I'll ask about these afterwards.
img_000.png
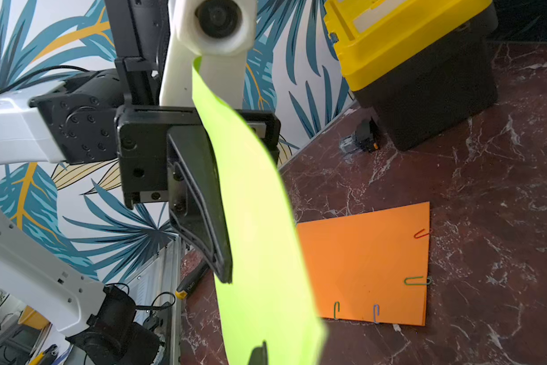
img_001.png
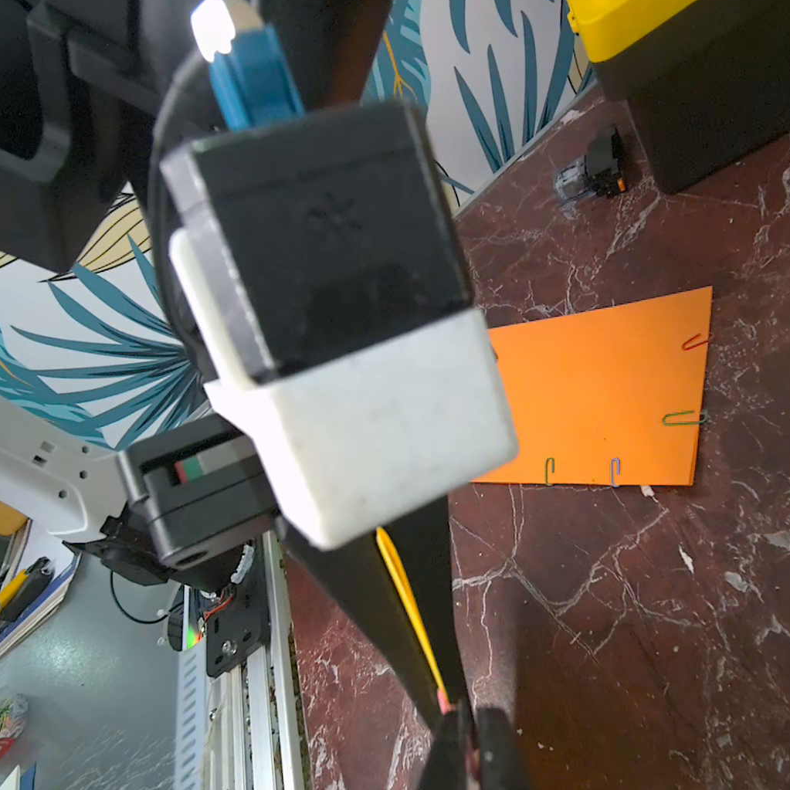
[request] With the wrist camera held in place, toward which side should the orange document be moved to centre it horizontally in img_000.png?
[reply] Left.
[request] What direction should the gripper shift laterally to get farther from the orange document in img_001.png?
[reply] Left.
